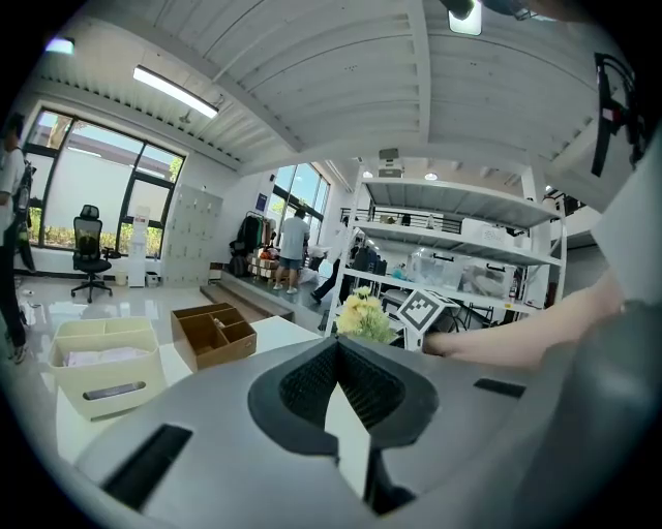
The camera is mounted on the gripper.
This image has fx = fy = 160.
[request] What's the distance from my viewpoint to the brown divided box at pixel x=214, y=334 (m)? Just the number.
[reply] 0.36
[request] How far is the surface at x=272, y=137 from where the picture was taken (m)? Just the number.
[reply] 2.10
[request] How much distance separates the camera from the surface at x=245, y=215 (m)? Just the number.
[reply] 3.39
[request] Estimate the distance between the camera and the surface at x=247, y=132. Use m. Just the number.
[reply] 1.96
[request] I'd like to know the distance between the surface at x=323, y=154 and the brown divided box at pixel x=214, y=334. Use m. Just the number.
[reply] 2.53
